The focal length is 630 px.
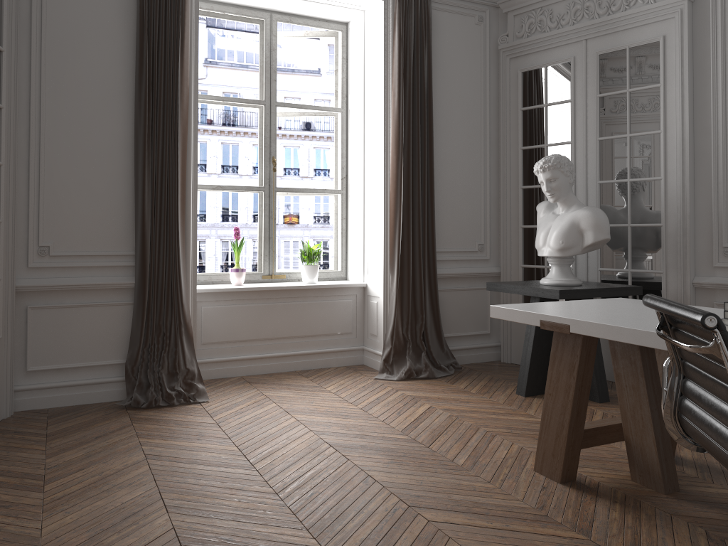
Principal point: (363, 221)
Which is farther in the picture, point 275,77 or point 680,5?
point 275,77

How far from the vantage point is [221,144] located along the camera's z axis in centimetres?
807

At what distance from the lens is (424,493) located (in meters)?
2.66

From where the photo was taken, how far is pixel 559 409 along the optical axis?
2.77 meters

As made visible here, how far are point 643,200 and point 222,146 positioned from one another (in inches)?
208

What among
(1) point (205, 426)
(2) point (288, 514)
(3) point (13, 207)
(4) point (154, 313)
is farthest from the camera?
(4) point (154, 313)

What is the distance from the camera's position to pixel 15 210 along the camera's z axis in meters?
3.84

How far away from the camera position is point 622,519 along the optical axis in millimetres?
2419

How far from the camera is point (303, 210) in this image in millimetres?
8421

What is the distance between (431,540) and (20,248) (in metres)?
3.09

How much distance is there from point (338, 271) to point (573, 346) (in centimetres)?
312

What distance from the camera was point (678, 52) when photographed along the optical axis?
438 centimetres

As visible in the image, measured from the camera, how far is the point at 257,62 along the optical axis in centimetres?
828

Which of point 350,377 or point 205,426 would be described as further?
point 350,377

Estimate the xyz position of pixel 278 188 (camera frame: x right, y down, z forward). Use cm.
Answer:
(-73, -28, 537)

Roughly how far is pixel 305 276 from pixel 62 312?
1886mm

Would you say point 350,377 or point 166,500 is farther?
point 350,377

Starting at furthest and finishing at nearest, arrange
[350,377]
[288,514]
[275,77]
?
[275,77]
[350,377]
[288,514]

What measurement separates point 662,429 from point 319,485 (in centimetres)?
151

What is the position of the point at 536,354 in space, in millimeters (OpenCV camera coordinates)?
(1182, 908, 4308)

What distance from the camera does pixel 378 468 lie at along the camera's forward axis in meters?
2.94

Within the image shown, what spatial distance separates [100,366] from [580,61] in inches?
164

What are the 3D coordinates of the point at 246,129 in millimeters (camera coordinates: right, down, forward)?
(-1535, -1213, 8200)
